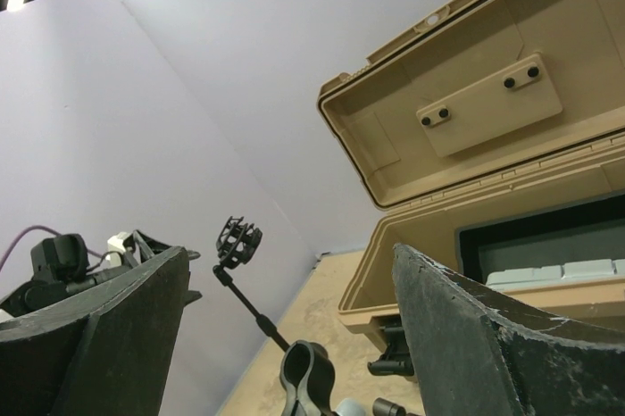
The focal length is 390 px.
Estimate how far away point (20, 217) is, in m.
0.737
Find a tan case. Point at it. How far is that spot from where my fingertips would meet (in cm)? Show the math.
Where the fingertips would meet: pixel (286, 275), depth ≈ 14.8 cm
Tan case: pixel (477, 147), depth ≈ 57.9 cm
Ahead = object depth - fingertip depth = 57.9 - 14.8 = 43.1 cm
Right of the fingertips ≈ 28.1 cm
Down from the fingertips ≈ -11.5 cm
Distance = sqrt(ahead^2 + right^2 + down^2) = sqrt(43.1^2 + 28.1^2 + (-11.5)^2) = 52.7 cm
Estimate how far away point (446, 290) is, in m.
0.100
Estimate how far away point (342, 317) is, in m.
0.526
